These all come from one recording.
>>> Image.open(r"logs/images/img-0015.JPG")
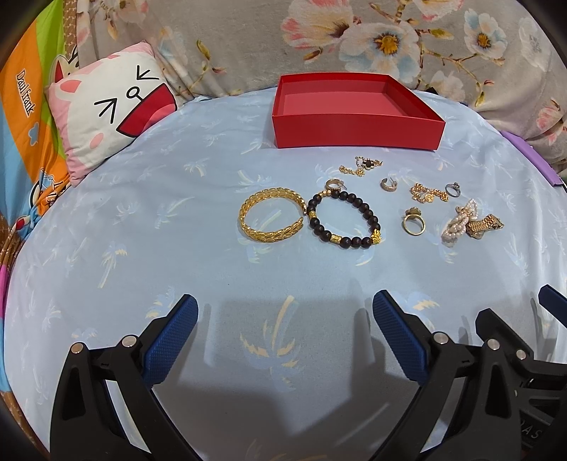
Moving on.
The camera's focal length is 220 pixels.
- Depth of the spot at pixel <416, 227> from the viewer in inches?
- It's roughly 6.5 inches from the lens.
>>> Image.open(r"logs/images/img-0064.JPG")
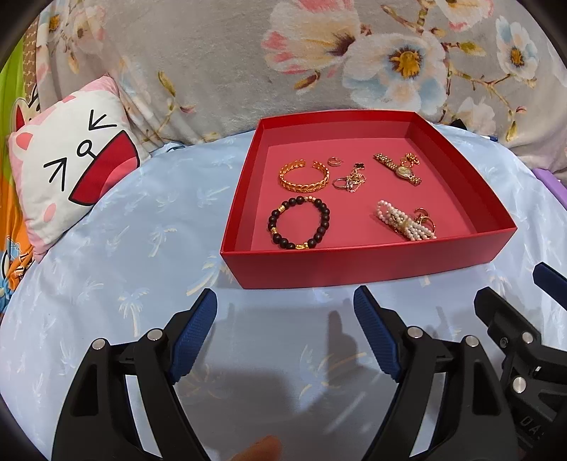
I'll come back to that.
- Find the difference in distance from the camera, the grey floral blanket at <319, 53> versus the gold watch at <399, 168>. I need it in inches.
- 2.3 inches farther.
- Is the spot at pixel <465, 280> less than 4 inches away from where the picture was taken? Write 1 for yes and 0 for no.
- 0
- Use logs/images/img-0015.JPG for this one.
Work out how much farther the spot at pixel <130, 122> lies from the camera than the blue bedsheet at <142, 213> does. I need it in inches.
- 6.7 inches farther.
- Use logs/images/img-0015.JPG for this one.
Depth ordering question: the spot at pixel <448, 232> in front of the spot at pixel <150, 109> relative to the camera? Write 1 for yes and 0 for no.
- 1
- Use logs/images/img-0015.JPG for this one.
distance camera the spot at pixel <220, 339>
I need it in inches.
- 4.7 inches or so.
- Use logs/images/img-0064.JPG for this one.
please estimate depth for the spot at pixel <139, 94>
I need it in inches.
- The depth is 14.1 inches.
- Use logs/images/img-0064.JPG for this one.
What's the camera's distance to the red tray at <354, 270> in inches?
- 5.4 inches, roughly.
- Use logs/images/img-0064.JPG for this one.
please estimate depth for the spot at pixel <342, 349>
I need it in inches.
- The spot at pixel <342, 349> sits about 4.7 inches away.
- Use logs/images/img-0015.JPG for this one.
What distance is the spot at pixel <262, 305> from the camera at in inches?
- The spot at pixel <262, 305> sits about 5.3 inches away.
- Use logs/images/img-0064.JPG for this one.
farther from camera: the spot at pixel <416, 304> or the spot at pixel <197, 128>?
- My answer is the spot at pixel <197, 128>.
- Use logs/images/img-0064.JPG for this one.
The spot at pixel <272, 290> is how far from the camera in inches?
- Roughly 6.4 inches from the viewpoint.
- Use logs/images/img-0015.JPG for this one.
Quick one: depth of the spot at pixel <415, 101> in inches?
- 10.9 inches from the camera.
